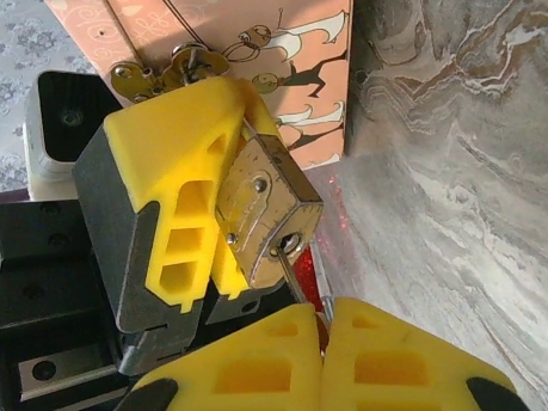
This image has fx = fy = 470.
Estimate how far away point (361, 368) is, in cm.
7.1
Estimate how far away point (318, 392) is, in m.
0.06
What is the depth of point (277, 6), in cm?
14.1
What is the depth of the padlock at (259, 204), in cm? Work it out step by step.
Physical span ≈ 2.9 cm
Edge pixels: (232, 166), (296, 257)
Apparent span = √((296 − 232)² + (257 − 166)²) = 111 px
Distance from the camera = focal length × physical span ÷ apparent span = 470 × 2.9 ÷ 111 = 12.3 cm
